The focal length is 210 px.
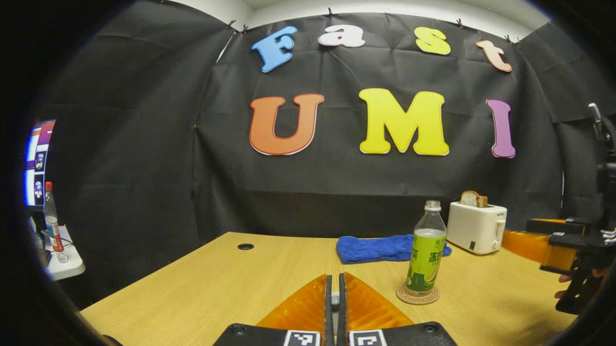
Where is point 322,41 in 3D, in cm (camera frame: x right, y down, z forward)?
(4.5, -75.8, 83.2)

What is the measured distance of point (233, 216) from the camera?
30.77 inches

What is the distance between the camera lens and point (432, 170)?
63.2 centimetres

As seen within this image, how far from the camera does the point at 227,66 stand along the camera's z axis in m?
0.910

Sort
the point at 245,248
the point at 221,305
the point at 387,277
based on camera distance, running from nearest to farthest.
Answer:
the point at 221,305 < the point at 387,277 < the point at 245,248

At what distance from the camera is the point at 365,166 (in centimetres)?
68.9

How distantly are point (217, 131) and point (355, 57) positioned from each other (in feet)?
2.347

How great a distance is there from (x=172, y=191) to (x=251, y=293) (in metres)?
0.616

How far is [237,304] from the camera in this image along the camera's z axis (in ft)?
0.865

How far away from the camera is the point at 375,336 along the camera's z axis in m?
0.054

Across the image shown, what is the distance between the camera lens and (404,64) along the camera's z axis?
0.709m

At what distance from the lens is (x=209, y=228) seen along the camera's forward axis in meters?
0.791

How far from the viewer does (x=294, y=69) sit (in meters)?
0.839

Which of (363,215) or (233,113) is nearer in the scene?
(363,215)

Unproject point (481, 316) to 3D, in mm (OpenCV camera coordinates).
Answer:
(266, 253, 149)

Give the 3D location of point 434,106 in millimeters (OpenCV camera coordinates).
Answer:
(482, -314, 652)

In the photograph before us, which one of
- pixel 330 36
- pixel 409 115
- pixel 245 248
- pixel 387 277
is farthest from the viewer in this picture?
pixel 330 36

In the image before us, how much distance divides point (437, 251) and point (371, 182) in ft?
1.403

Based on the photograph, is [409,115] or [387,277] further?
[409,115]

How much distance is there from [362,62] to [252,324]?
1028 mm

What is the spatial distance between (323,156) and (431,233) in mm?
509

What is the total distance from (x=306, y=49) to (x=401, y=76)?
1.588ft
